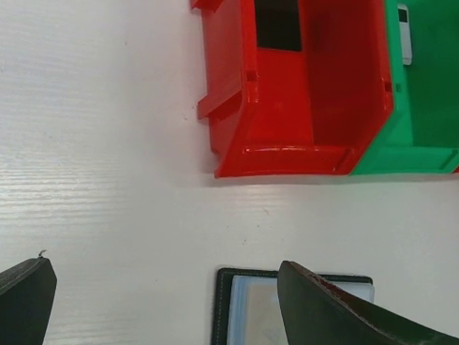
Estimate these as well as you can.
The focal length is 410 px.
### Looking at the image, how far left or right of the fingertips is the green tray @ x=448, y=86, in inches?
right 9.8 in

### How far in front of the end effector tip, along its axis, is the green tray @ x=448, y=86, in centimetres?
about 24.9 cm

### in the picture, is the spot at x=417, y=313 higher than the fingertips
no

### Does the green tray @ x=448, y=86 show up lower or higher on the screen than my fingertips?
higher

